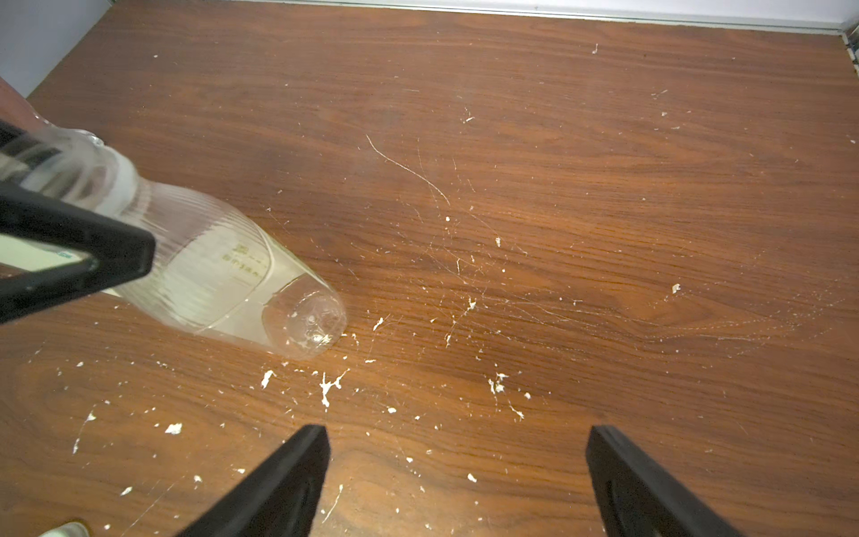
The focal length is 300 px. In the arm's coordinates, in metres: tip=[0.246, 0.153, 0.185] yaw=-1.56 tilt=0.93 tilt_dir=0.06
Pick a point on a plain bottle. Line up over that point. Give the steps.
Plain bottle: pixel (222, 270)
Spot straight below the gripper: (459, 435)
Gap right in the picture ≈ -0.114 m
Gap up in the picture ≈ 0.069 m
Picture right, in the arm's axes = (cos(yaw), sin(yaw)) = (cos(-1.56), sin(-1.56)) = (0.011, -1.000)
Picture up, in the arm's axes = (-sin(yaw), cos(yaw)) = (1.000, 0.011)
Move = gap right × picture right + gap up × picture up = -0.114 × (0.011, -1.000) + 0.069 × (1.000, 0.011) = (0.068, 0.115) m
New position = tip + move = (0.246, 0.153) + (0.068, 0.115) = (0.314, 0.268) m
Length of the move = √(0.068² + 0.115²) = 0.134 m
Already lined up (within 0.02 m)? 0.134 ≥ 0.02, so no
